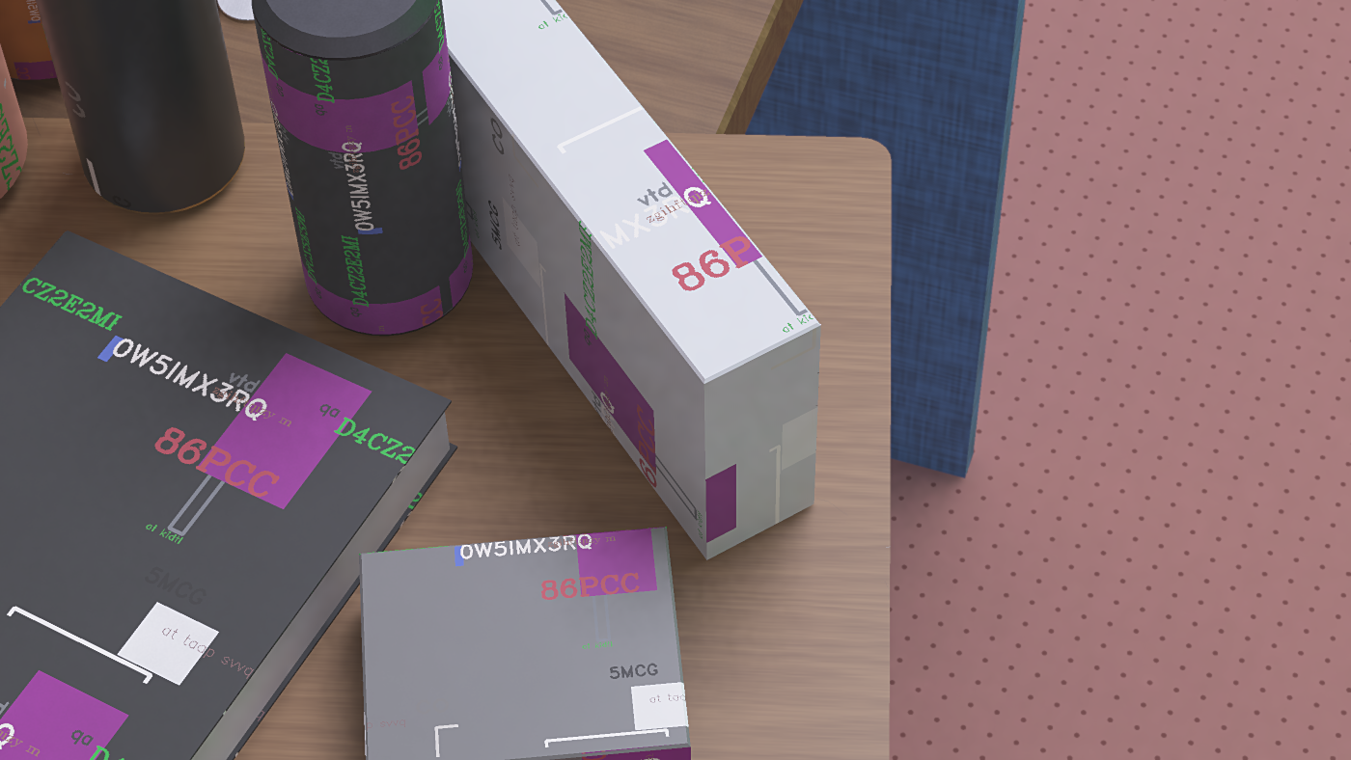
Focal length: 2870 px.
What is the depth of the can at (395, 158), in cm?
84.8
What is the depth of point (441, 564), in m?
0.81
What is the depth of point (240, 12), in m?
0.98
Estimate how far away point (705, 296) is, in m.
0.79
